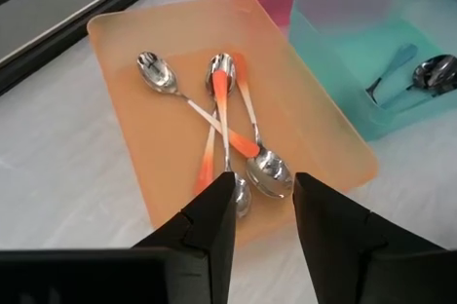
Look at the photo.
[request] A crop window starts centred on the image; to move it farther from the thin spoon at <158, 75>, should it slide left or right?
[reply] right
[request] A puck slides from the thin spoon at <158, 75> horizontally toward the right border of the image. Will it go over the image's central vertical line?
[reply] yes
